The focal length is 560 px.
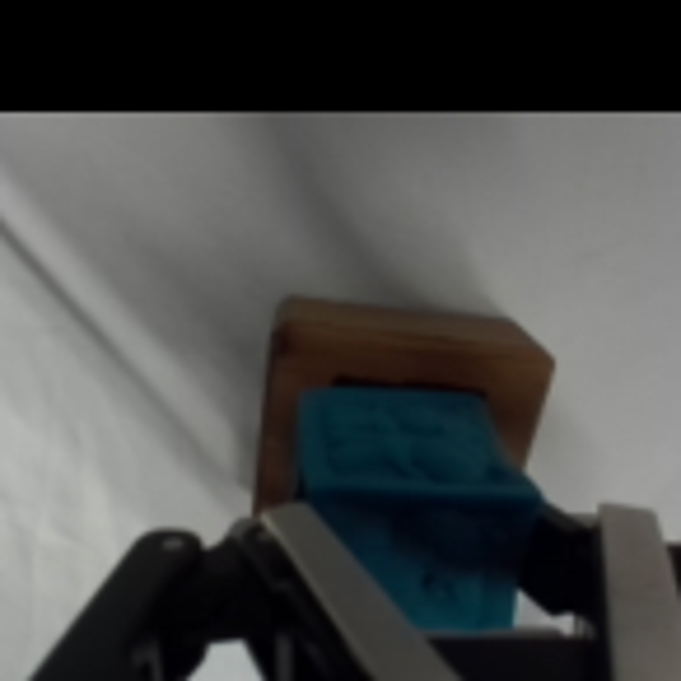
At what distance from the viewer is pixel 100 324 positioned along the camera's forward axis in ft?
0.689

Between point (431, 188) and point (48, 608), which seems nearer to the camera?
point (431, 188)

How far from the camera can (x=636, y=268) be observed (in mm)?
208

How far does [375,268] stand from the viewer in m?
0.206

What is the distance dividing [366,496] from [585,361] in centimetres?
12.9

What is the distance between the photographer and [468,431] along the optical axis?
0.487ft

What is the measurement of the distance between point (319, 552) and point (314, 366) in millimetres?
85

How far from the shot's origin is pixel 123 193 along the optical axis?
0.647 feet

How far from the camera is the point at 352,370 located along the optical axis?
0.175m

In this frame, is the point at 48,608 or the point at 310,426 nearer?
the point at 310,426

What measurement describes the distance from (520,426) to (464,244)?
6.5 cm

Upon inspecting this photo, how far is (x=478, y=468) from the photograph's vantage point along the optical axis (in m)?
0.132

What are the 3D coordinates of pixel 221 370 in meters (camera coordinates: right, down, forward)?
(-0.046, 0.012, 0.216)

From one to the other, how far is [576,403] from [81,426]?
196 millimetres

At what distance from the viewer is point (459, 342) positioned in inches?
6.95

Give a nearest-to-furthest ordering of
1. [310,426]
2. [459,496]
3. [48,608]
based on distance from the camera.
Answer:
1. [459,496]
2. [310,426]
3. [48,608]

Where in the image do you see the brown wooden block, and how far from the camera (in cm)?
(426, 338), 17.7 cm

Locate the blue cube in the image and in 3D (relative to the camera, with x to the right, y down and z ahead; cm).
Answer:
(412, 496), at (1.6, 3.4, 12.3)

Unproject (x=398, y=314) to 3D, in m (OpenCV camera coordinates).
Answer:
(0.019, -0.008, 0.198)
